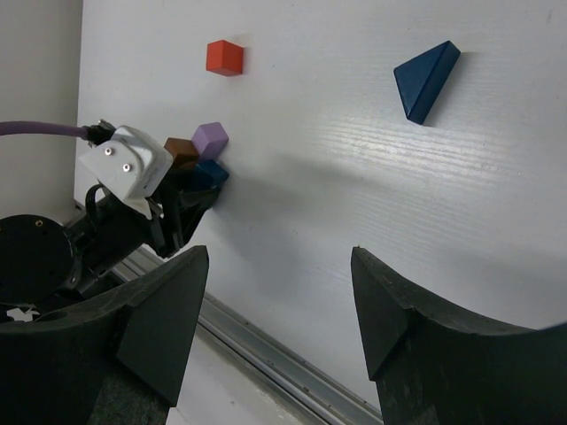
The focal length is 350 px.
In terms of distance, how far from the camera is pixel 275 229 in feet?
1.232

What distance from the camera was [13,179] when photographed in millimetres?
713

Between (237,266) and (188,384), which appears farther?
(188,384)

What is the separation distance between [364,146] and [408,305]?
23.6 cm

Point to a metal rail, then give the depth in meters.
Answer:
[266, 342], 0.394 meters

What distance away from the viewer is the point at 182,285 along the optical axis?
4.53 inches

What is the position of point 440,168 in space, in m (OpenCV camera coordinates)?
(0.113, -0.031, 0.263)

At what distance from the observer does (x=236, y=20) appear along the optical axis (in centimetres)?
39.9

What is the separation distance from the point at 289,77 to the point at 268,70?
32 millimetres

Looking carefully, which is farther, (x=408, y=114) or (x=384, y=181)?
(x=384, y=181)

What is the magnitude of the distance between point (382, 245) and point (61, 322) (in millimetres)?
260

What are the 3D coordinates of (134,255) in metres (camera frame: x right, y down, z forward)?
(-0.270, 0.078, 0.594)

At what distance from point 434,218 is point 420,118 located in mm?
77

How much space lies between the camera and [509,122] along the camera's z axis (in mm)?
233

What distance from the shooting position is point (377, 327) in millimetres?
102

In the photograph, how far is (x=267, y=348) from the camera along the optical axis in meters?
0.394

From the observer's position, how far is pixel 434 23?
0.260 m

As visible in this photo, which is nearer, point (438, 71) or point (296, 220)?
point (438, 71)
